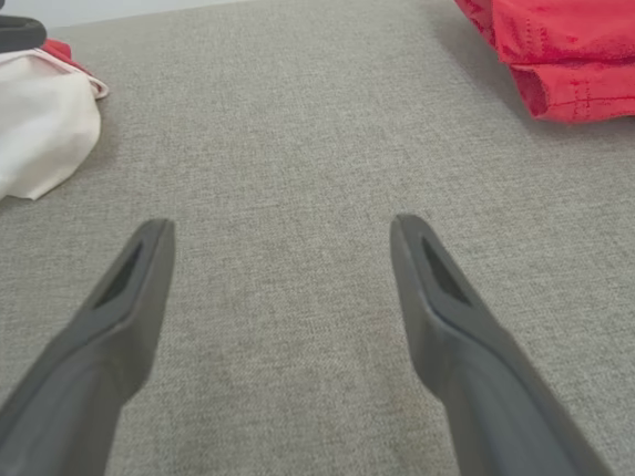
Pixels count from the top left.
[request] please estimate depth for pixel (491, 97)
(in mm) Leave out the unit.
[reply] 241
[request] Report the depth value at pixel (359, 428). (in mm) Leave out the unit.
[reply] 145
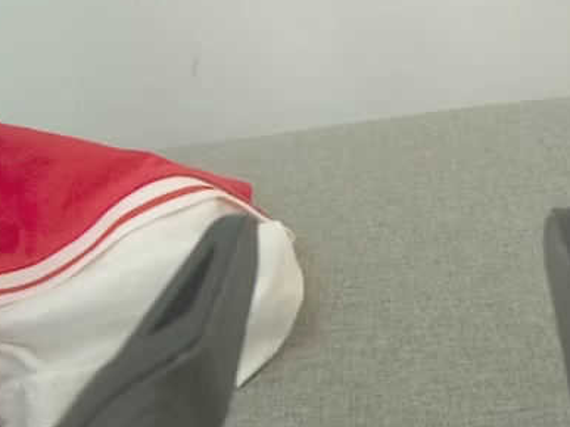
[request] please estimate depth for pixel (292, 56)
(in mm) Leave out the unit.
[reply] 563
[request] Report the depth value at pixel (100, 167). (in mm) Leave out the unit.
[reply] 281
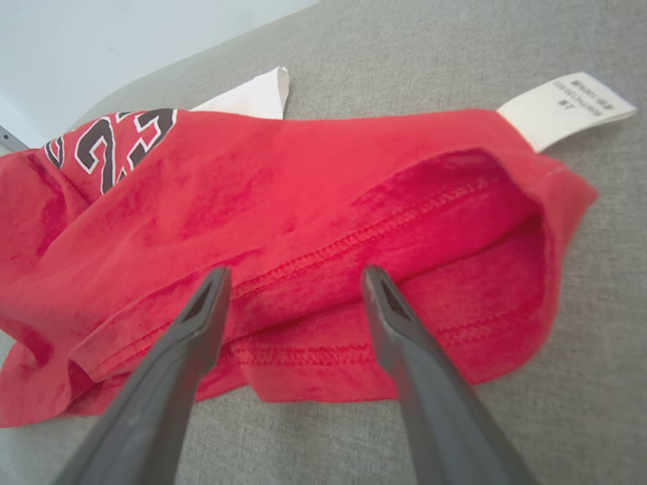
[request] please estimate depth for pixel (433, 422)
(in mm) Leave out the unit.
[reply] 63
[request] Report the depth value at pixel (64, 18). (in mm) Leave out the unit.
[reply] 604
